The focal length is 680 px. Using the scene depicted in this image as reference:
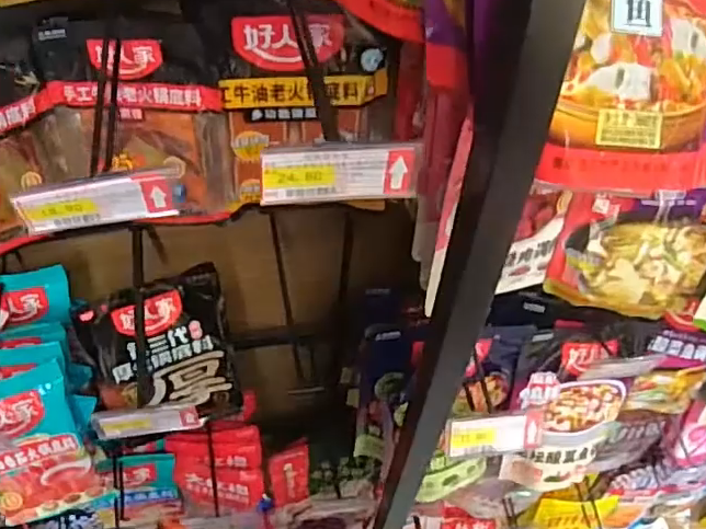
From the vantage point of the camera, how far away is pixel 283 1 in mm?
586

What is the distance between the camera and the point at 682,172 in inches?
15.93

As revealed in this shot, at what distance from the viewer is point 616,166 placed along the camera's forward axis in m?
0.393

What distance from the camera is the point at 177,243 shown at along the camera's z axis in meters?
0.886

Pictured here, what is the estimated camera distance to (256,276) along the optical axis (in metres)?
0.969

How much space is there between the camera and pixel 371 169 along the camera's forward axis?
0.425 metres

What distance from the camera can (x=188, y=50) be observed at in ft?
1.966

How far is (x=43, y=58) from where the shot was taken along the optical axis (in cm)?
58.1
